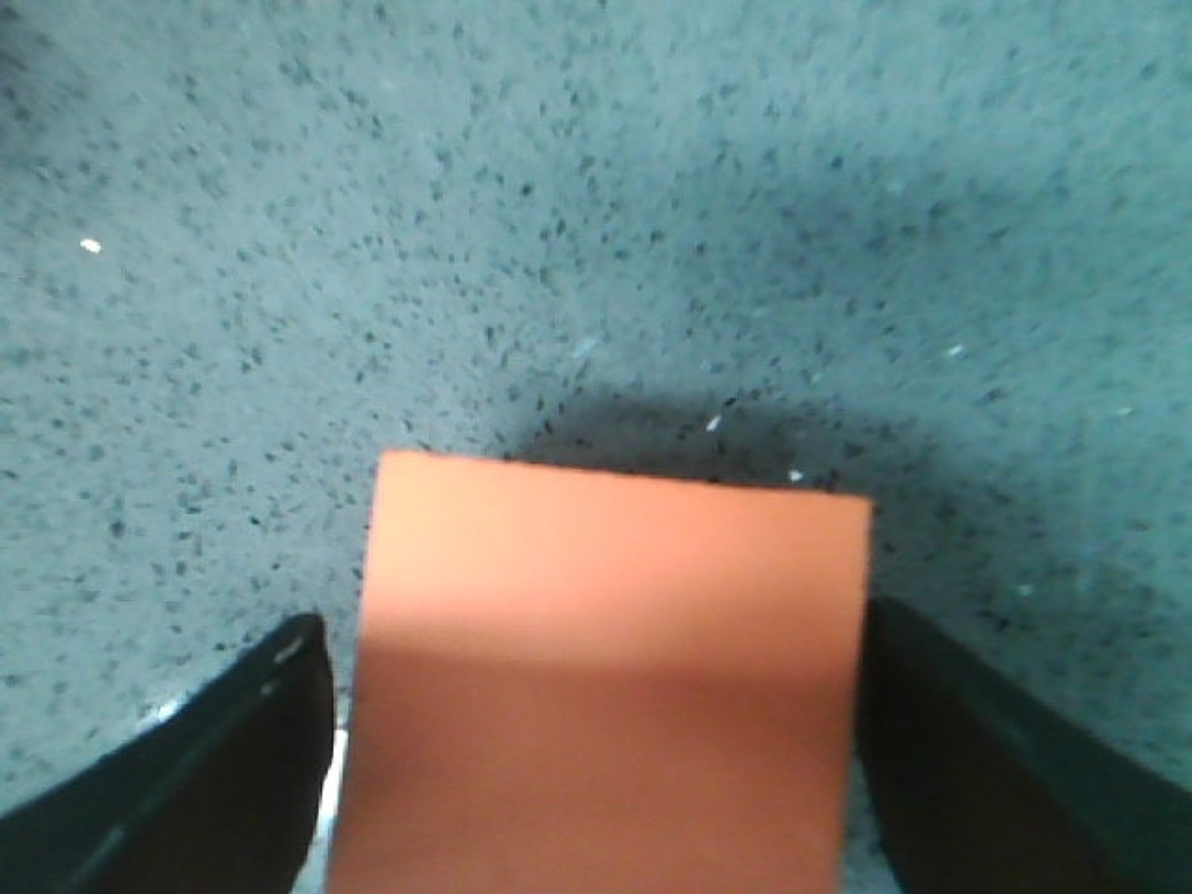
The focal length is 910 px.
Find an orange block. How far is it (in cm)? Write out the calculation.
Pixel: (606, 662)
Edge pixels: (356, 671), (849, 717)
Size in the image = sqrt((849 - 356)^2 + (717 - 671)^2) = 495 px
Real size ≈ 5.8 cm
Depth = focal length * real size / size in the image = 910 * 5.8 / 495 = 10.7 cm
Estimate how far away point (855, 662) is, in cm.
10.8
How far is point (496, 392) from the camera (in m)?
0.174
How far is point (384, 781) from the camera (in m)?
0.108
